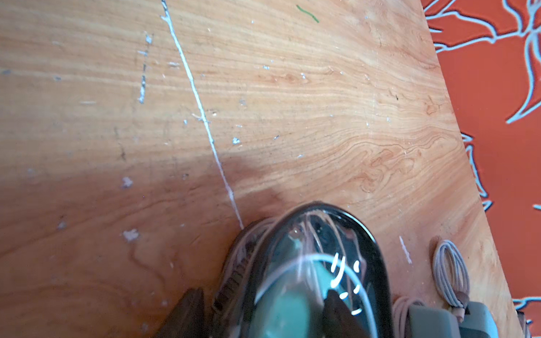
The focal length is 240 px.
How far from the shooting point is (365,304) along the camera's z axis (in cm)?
11.7

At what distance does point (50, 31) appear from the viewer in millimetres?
83

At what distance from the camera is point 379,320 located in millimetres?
120

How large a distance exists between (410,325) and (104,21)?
0.816ft

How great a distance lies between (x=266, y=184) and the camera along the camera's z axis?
0.442ft

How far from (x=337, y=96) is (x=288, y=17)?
69mm

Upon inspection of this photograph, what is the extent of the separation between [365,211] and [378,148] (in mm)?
67

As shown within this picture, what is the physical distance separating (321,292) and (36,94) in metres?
0.122

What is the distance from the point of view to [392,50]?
32.2 centimetres

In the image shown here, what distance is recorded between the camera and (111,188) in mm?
86

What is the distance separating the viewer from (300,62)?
0.180m

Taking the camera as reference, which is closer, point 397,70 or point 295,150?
point 295,150

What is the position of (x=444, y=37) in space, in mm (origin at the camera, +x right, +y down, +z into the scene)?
(388, -276, 553)

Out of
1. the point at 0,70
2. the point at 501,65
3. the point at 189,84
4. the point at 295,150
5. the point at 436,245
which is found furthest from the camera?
the point at 501,65

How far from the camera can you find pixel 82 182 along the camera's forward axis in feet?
0.265

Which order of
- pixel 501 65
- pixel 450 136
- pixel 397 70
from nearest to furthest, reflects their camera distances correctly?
1. pixel 397 70
2. pixel 450 136
3. pixel 501 65

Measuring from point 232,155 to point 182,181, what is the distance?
30mm

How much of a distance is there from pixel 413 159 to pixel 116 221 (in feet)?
0.997

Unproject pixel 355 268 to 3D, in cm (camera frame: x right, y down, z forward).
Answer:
(4.1, 4.5, 12.0)

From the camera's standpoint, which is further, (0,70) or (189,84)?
(189,84)

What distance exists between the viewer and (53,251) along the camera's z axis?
0.073m

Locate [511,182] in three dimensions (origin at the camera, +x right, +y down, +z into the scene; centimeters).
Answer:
(49.1, 2.5, 51.3)

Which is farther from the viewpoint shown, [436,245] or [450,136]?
[450,136]
